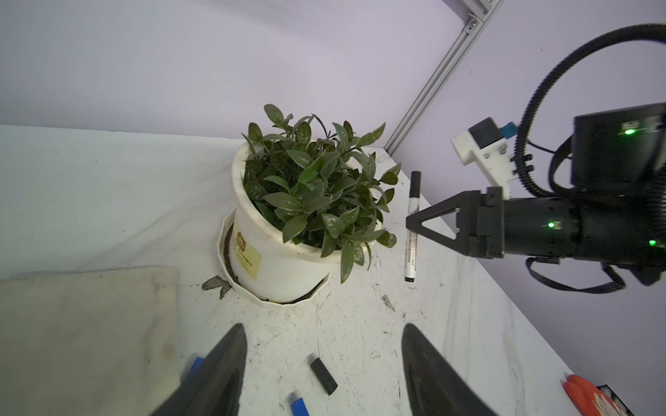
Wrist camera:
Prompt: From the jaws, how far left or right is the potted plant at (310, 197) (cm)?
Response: left 1.0

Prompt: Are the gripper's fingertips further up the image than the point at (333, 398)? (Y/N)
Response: Y.

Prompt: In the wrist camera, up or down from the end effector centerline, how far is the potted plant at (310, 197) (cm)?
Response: up 1.2

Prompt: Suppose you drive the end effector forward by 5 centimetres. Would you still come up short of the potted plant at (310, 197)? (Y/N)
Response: Y.

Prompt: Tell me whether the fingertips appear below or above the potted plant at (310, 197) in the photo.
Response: Below.

